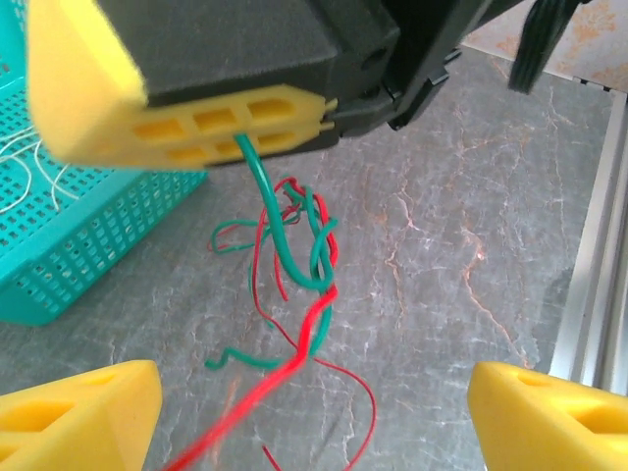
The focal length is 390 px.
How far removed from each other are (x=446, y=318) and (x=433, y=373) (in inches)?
1.82

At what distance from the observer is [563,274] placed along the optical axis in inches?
12.96

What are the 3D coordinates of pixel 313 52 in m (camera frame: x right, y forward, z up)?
(0.001, 0.064, 0.031)

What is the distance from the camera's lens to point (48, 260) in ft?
0.755

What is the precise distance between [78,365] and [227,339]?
10.5 cm

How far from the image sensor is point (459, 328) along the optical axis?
298mm

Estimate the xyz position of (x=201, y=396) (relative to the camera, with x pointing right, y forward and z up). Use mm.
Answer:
(-74, 262, -110)

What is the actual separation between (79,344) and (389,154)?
1.068 feet

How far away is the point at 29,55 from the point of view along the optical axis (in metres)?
0.076

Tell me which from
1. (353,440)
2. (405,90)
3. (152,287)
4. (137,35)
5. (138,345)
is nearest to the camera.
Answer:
(137,35)

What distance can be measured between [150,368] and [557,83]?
583mm

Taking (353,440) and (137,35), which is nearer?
(137,35)

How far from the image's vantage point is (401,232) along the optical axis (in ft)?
1.142

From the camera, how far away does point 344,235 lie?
344 millimetres

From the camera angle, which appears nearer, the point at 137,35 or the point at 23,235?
the point at 137,35

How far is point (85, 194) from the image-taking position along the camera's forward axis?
223mm

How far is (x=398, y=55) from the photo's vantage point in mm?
83

